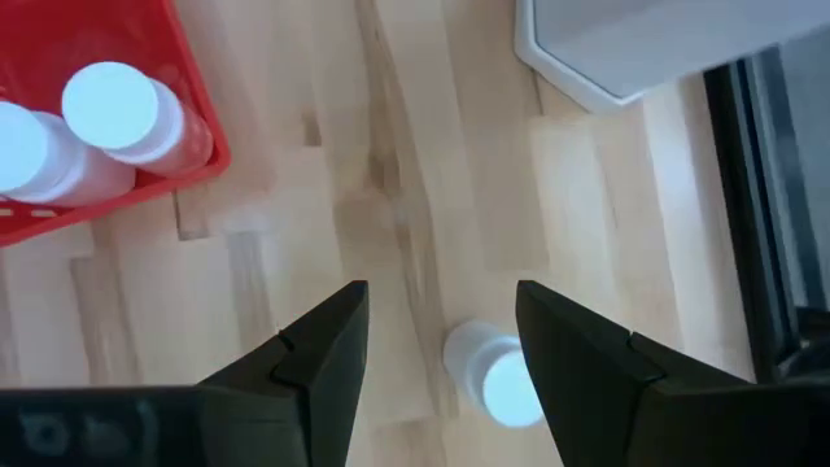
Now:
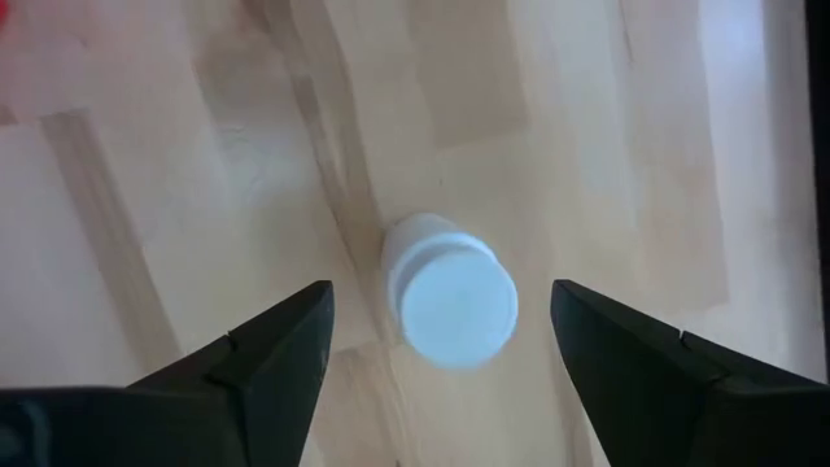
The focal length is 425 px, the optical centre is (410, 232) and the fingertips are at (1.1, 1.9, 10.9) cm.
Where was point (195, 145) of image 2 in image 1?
[325, 261]
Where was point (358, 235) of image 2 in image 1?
[428, 333]
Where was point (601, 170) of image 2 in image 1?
[598, 295]
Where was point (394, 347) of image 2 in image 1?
[447, 420]
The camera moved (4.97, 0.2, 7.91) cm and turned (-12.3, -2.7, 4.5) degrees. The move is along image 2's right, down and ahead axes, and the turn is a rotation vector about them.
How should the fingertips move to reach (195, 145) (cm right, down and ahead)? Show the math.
Same point in image 1: (325, 261)
Lens distortion: small
Corrected for the turn = (325, 261) rotated by (12.3, 2.7, -4.5) degrees = (344, 175)
Parallax in x = 344 - 195 = 149 px
Pixels from centre = 344 - 410 = -66 px
Depth = (focal length * move right - pixels from centre * move ahead) / parallax = (425 * 4.97 - (-66) * 7.91) / 149 = (2112.25 - (-522.06)) / 149 = 2634.31 / 149 = 17.7 cm
Right of the camera ~ -9.1 cm
Down from the camera ~ -3.7 cm
From the fingertips = (right, down, depth) - fingertips = (-9.1, -3.7, 17.7) - (1.1, 1.9, 10.9) = (-10.2, -5.6, 6.8) cm
Would closing now pinch that exact spot? no
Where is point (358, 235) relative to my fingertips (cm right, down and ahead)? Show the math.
Same point in image 1: (428, 333)
Lens distortion: small
Corrected for the turn = (428, 333) rotated by (12.3, 2.7, -4.5) degrees = (452, 238)
Parallax in x = 452 - 358 = 94 px
Pixels from centre = 452 - 410 = 42 px
Depth = (focal length * move right - pixels from centre * move ahead) / parallax = (425 * 4.97 - 42 * 7.91) / 94 = (2112.25 - 332.22) / 94 = 1780.03 / 94 = 18.9 cm
Right of the camera = (x - centre x) * depth / focal length = (358 - 410) * 18.9 / 425 = -2.3 cm
Down from the camera = (y - centre y) * depth / focal length = (235 - 232) * 18.9 / 425 = 0.1 cm
From the fingertips = (right, down, depth) - fingertips = (-2.3, 0.1, 18.9) - (1.1, 1.9, 10.9) = (-3.4, -1.8, 8.0) cm
Would closing now pinch that exact spot? no
